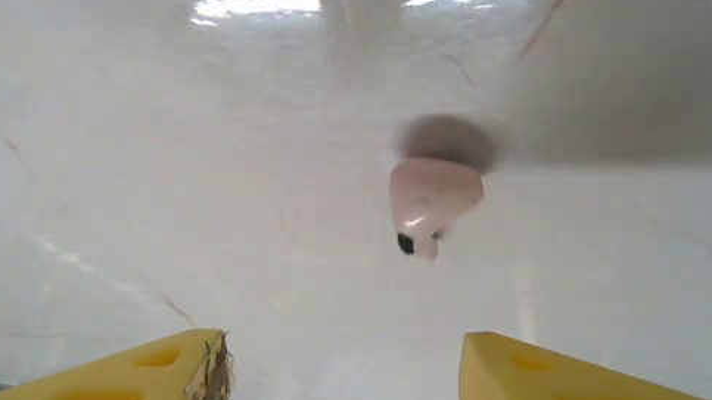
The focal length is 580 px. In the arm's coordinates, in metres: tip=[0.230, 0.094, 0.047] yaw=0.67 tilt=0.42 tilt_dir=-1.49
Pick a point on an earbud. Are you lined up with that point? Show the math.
Earbud: at (432, 192)
Going straight down, the gripper lands at: (385, 193)
Gap right in the picture ≈ 0.009 m
Gap up in the picture ≈ 0.015 m
Picture right, in the arm's axes = (cos(yaw), sin(yaw)) = (cos(0.67), sin(0.67)) = (0.784, 0.621)
Picture up, in the arm's axes = (-sin(yaw), cos(yaw)) = (-0.621, 0.784)
Move = gap right · picture right + gap up · picture up = 0.009 · (0.784, 0.621) + 0.015 · (-0.621, 0.784) = (-0.002, 0.017) m
Target = tip + move = (0.230, 0.094) + (-0.002, 0.017) = (0.228, 0.111) m
Distance to move = √((-0.002)² + 0.017²) = 0.017 m
Lined up (within 0.02 m)? 0.017 < 0.02, so yes
